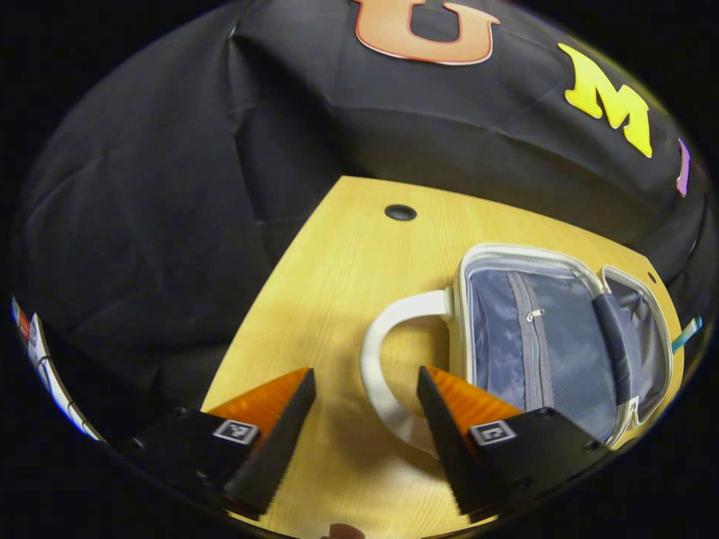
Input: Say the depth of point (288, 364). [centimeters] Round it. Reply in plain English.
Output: Close to 20 cm.
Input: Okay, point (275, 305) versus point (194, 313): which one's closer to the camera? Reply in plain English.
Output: That would be point (275, 305).
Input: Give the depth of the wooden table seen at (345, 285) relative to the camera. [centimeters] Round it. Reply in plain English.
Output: About 27 cm.
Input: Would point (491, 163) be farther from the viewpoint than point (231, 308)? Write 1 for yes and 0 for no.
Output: 0
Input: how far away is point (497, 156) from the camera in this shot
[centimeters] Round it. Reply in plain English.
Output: I'd say 35 cm.
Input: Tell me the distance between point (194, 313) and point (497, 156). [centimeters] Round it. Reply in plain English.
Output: About 71 cm.
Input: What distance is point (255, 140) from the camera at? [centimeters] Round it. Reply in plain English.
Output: Depth: 36 cm.
